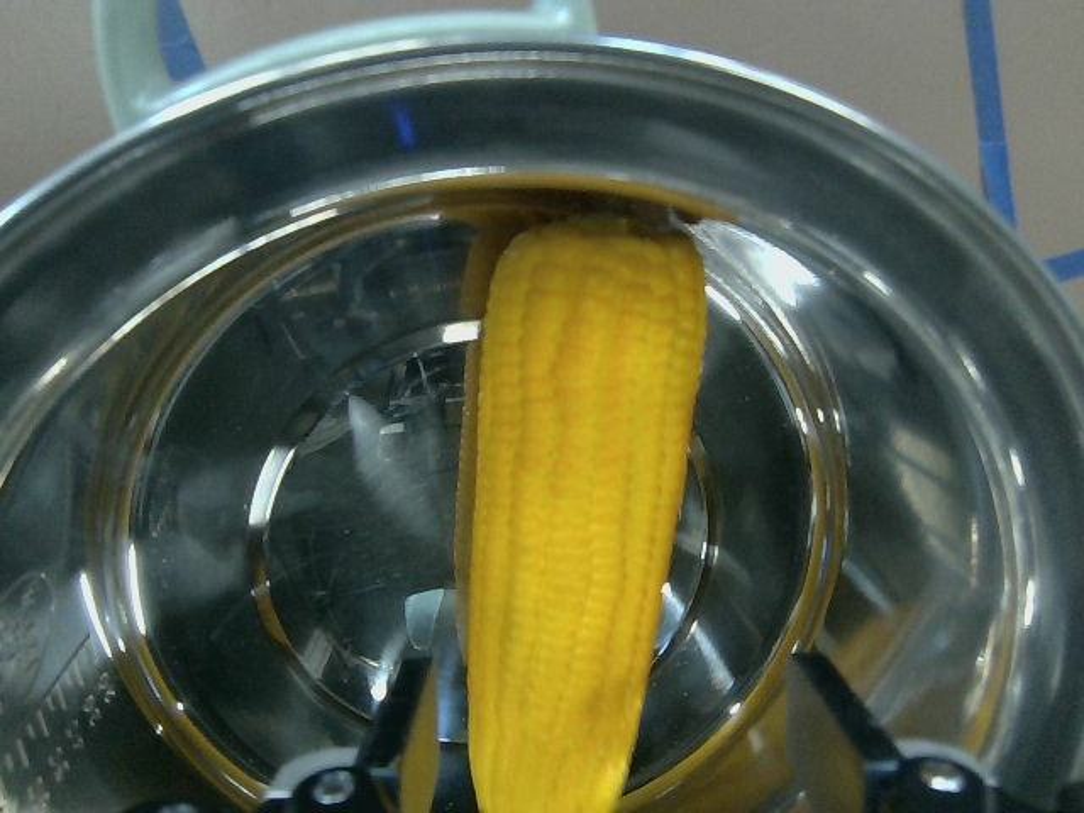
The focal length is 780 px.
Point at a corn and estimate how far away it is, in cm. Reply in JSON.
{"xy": [593, 346], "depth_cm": 14.7}
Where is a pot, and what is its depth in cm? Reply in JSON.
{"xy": [239, 329], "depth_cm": 20.1}
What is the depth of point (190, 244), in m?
0.115
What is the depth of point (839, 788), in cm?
13.0
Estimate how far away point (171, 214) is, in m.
0.110
